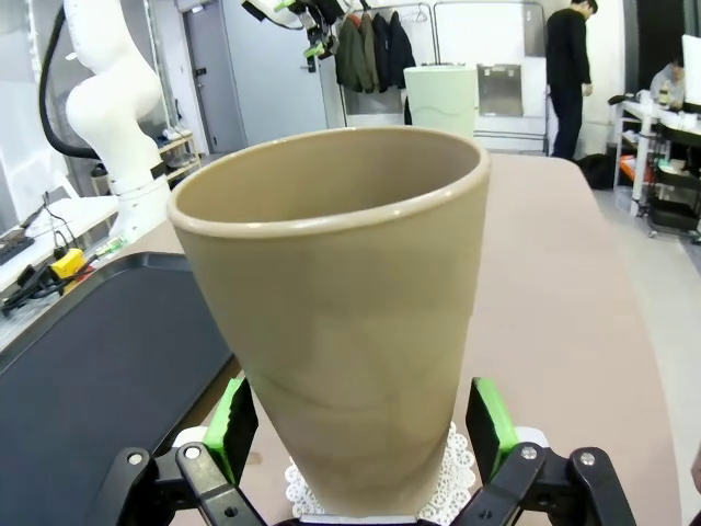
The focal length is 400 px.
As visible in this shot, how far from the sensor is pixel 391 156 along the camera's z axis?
13.0 centimetres

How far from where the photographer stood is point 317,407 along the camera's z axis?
96 millimetres

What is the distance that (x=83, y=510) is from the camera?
0.535 ft

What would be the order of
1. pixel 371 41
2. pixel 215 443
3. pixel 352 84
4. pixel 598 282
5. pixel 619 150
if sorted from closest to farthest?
pixel 215 443
pixel 598 282
pixel 619 150
pixel 371 41
pixel 352 84

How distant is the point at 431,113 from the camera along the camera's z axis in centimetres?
41.9

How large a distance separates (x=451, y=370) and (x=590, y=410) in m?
0.15

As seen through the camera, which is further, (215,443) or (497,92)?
(497,92)

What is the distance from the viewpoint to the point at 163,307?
34.0cm

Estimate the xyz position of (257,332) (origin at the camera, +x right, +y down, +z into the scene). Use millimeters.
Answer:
(-20, 12, 84)

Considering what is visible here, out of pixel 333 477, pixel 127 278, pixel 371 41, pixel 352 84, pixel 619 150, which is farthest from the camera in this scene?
pixel 352 84

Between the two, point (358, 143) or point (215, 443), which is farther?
point (358, 143)

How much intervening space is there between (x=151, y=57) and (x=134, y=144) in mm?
3069

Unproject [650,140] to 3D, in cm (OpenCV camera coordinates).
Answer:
(185.0, -84.7, 187.2)

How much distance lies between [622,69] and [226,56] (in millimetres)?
4096

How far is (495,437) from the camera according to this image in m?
0.10

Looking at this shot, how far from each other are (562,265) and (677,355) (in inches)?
55.81

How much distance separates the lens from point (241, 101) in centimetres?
388.5

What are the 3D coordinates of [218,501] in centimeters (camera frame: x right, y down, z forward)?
(-3.0, 5.0, 7.5)

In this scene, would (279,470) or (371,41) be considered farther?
(371,41)

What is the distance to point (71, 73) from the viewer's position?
221.7 centimetres

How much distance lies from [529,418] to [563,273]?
16.1cm

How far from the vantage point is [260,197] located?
0.13 metres

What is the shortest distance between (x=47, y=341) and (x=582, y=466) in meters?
0.43
